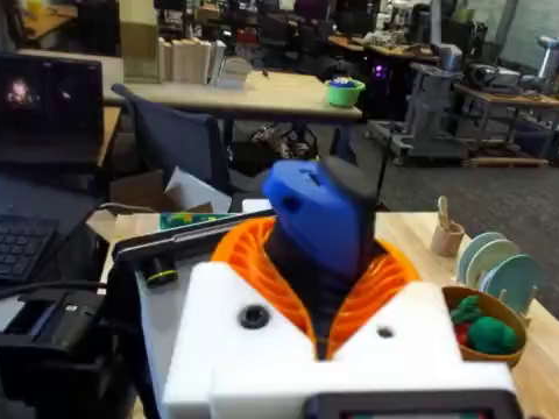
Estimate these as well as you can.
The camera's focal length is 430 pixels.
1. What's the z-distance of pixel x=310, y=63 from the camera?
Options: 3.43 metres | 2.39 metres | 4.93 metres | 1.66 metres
4.93 metres
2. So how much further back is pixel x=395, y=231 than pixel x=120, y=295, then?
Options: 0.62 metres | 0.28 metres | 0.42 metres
0.62 metres
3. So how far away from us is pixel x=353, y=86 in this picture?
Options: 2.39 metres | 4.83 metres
2.39 metres
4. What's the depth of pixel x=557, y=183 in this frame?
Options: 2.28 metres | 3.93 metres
3.93 metres
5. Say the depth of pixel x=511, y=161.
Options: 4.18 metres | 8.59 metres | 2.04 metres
4.18 metres
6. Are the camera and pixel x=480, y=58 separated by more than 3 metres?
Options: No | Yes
Yes
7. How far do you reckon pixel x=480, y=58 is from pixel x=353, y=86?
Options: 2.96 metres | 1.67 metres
2.96 metres
